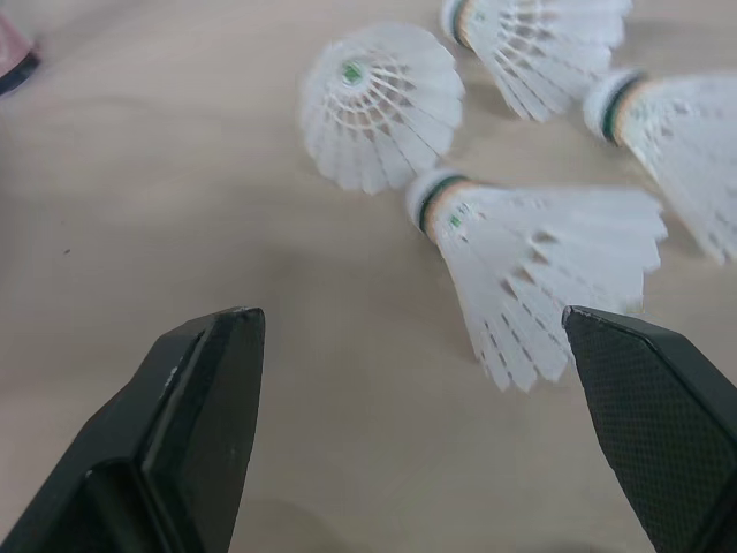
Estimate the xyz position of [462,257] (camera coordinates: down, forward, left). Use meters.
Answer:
(-0.007, 0.149, -0.031)

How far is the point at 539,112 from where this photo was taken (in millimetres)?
205

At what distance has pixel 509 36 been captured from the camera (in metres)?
0.215

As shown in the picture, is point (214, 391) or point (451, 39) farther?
point (451, 39)

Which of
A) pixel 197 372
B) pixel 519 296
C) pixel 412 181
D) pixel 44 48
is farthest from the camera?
pixel 44 48

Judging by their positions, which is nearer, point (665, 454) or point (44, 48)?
point (665, 454)

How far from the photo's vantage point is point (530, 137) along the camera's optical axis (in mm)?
200

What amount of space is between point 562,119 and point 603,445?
16.1cm

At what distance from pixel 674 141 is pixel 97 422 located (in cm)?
20.3

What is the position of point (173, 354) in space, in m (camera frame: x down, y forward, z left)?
(0.012, 0.069, 0.030)

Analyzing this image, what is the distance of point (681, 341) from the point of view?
7.4 cm

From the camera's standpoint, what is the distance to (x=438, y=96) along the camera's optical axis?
0.207 m

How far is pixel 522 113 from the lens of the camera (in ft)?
0.680

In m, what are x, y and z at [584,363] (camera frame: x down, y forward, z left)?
(0.018, 0.095, -0.046)

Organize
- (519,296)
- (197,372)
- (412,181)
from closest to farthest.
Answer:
(197,372) < (519,296) < (412,181)

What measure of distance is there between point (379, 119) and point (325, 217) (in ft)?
0.173

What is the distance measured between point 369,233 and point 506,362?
0.078 m

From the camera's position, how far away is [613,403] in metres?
0.083

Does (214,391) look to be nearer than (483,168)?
Yes

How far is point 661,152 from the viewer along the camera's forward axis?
172 mm

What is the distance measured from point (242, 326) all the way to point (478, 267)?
85 millimetres

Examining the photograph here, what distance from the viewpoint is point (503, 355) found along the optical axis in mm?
141

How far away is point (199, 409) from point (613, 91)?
195mm
